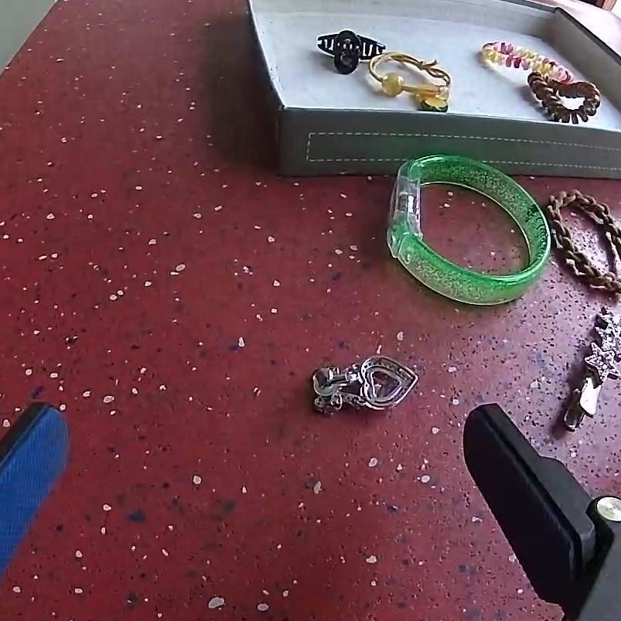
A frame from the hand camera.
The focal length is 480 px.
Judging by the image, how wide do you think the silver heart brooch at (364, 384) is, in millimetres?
about 16 millimetres
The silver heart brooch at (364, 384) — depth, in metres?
about 0.143 metres
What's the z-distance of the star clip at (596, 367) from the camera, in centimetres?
about 14.2 centimetres
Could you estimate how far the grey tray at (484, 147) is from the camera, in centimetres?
about 20.2 centimetres
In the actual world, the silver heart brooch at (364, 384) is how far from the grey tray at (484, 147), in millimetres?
about 131 millimetres
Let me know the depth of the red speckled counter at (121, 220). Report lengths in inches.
about 7.7 inches
